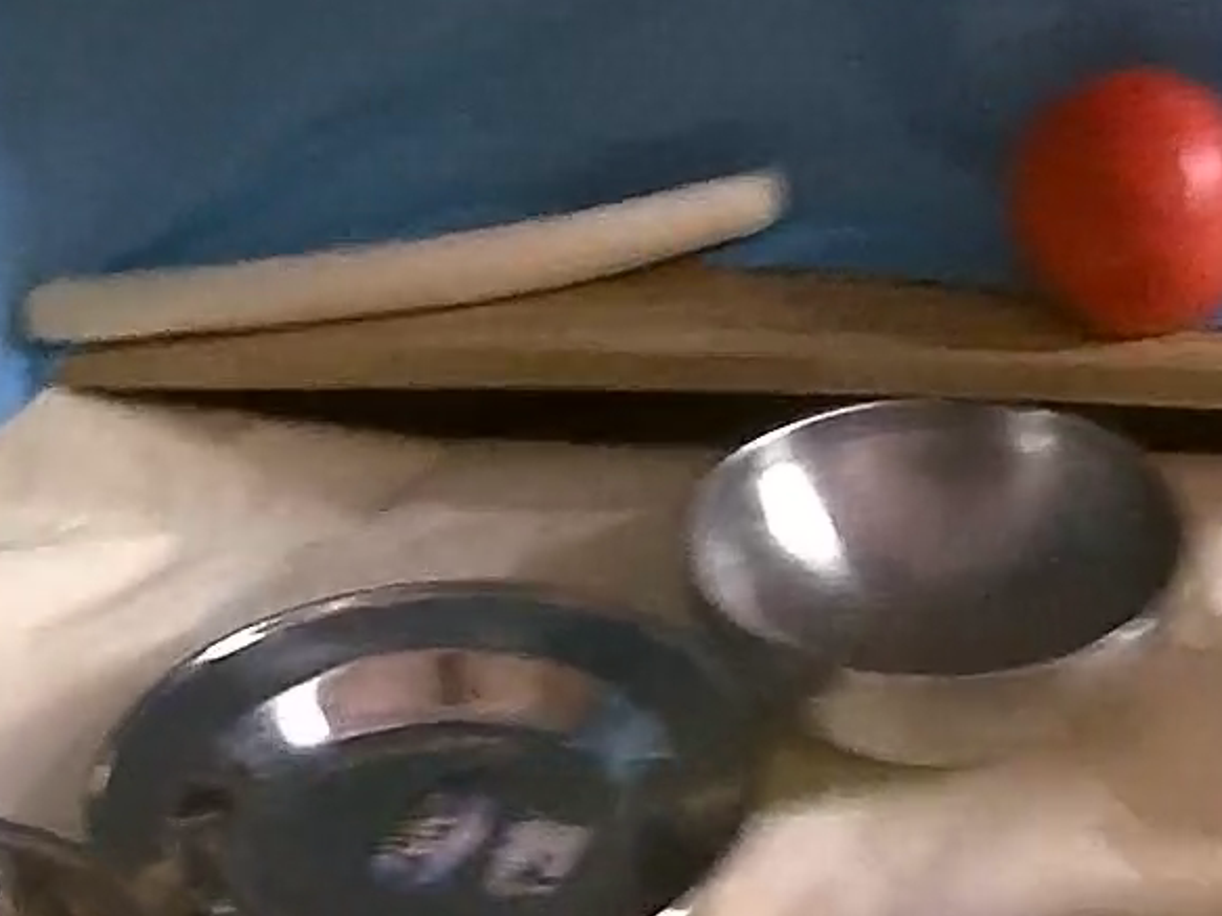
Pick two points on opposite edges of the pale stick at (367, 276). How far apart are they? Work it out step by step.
True size: about 24.8 cm
Edges: (24, 330), (780, 212)
Size in pixels = sqrt((780 - 24)^2 + (330 - 212)^2) = 765 px
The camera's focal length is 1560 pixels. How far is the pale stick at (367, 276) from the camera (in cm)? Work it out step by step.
Depth = focal length * true size / size in pixels = 1560 * 24.8 / 765 = 50.6 cm
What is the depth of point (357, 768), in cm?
41.0
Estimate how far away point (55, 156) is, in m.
0.484
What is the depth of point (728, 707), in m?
0.369
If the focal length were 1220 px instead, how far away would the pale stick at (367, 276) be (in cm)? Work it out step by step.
Depth = focal length * true size / size in pixels = 1220 * 24.8 / 765 = 39.6 cm
